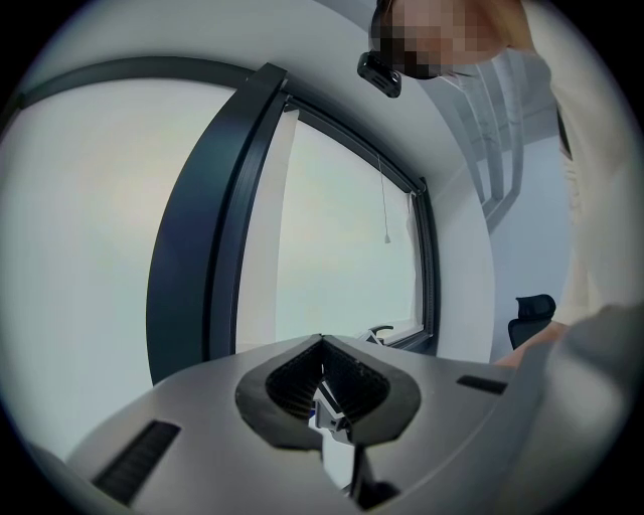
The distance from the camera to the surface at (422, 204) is 28.2 in.
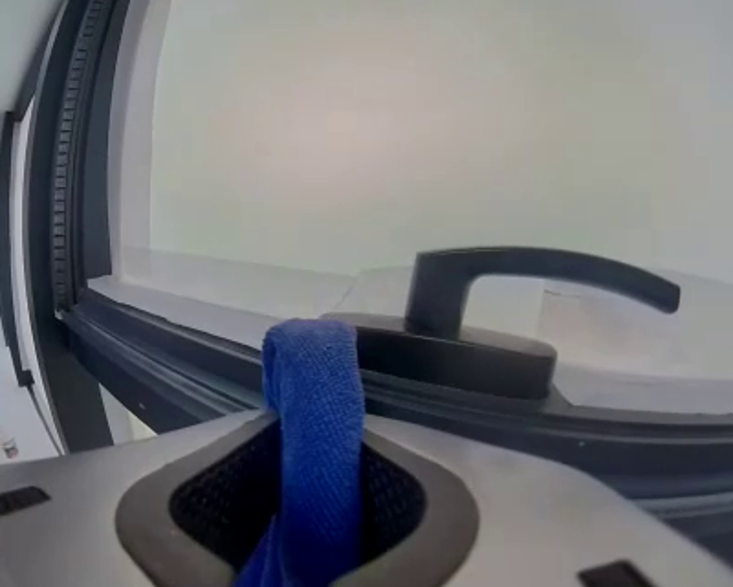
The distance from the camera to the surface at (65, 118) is 6.7 in.
